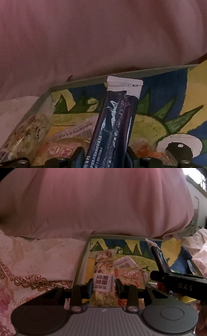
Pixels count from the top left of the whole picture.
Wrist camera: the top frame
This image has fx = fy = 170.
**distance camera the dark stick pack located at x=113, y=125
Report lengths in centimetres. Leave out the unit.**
14.2

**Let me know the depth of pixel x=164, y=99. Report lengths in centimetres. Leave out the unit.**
26.3

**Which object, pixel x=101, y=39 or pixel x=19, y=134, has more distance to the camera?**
pixel x=101, y=39

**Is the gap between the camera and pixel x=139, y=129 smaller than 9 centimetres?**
no

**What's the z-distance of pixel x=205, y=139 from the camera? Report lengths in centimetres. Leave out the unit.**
17.3

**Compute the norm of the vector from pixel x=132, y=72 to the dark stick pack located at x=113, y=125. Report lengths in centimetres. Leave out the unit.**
18.7

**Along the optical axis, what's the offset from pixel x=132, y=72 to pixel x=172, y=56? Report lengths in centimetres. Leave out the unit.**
5.8

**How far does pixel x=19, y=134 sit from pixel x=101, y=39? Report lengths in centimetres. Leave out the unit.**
32.0

